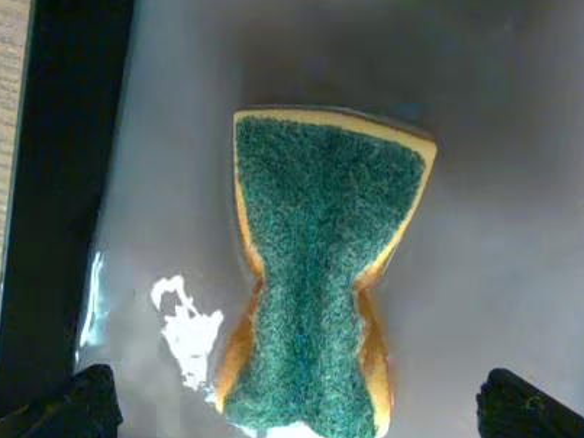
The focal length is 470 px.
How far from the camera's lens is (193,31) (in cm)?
14.2

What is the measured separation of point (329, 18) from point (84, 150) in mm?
81

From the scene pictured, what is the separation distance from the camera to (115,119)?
0.148 m

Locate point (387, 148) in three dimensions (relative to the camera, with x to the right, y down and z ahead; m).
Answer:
(0.023, -0.017, 0.112)

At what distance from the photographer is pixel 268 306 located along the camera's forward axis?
0.119m

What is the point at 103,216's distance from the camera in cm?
15.5

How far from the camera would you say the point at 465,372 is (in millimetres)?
156

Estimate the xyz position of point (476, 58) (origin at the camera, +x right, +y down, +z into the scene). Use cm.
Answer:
(5.4, -4.7, 13.7)

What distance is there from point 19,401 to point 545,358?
6.49 inches

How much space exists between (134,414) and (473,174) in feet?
0.469

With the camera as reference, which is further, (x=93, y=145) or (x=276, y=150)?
(x=93, y=145)

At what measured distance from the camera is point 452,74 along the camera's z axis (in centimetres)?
13.8

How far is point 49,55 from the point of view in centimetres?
11.4

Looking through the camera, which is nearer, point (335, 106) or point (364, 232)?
point (364, 232)

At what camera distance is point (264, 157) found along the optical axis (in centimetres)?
11.4

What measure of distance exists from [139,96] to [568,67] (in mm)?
128

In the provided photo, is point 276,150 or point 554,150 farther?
point 554,150

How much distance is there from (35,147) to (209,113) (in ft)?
0.164

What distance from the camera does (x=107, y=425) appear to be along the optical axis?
95mm

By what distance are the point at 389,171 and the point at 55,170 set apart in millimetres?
88

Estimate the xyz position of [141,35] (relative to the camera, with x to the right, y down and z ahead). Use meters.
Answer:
(-0.046, -0.055, 0.143)
